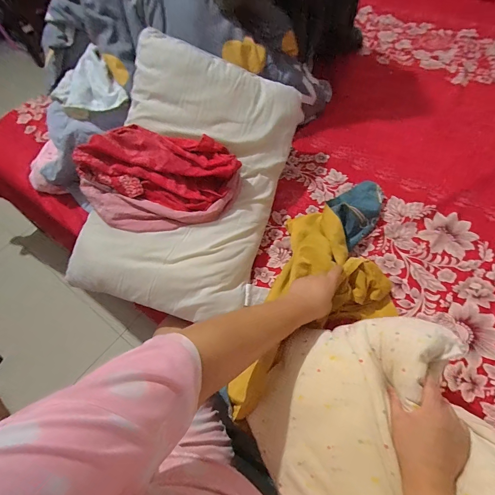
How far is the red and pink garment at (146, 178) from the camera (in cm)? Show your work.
Endpoints: (75, 167), (241, 167)
True span ≈ 36.9 cm
Apparent span = 241 − 75 = 166 px
Focal length ≈ 310 px
Distance = focal length × true span ÷ apparent span = 310 × 36.9 ÷ 166 = 68.9 cm
